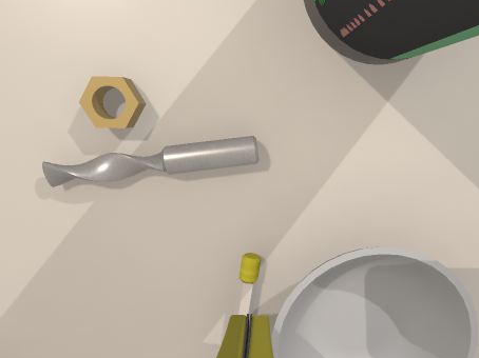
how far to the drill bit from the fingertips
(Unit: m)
0.073
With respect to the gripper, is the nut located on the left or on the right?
left
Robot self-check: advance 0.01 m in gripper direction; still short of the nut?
yep
